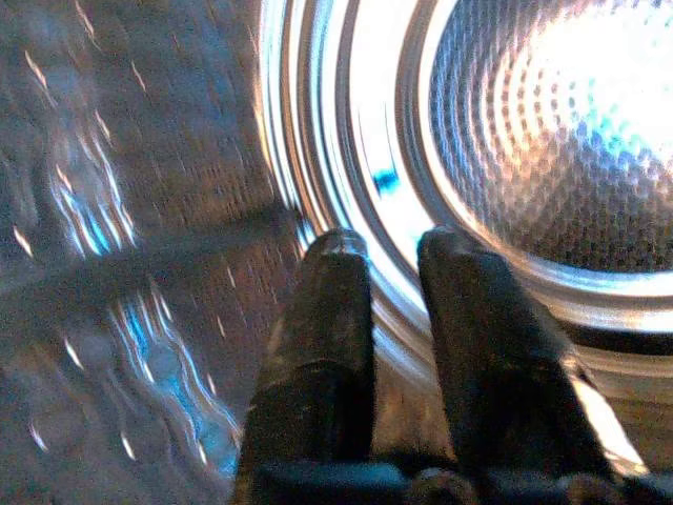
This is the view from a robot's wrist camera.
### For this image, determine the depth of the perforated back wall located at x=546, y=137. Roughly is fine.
It's about 40cm away.

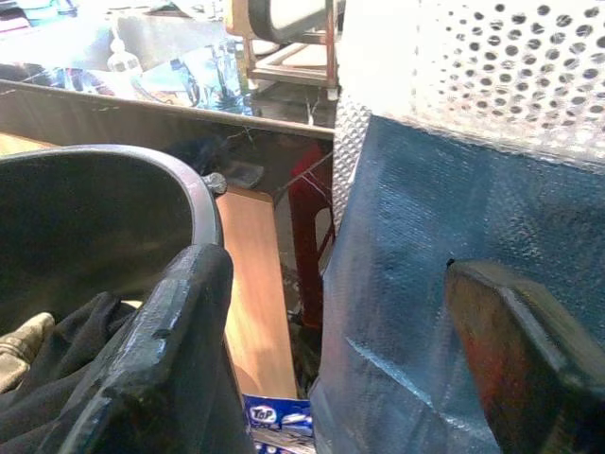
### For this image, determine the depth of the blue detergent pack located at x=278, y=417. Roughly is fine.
It's about 70cm away.

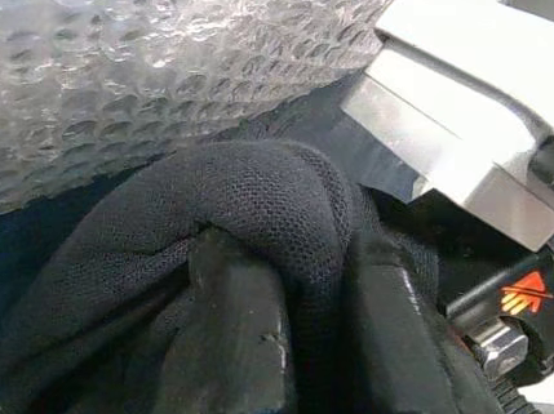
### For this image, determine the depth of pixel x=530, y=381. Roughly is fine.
It's about 13cm away.

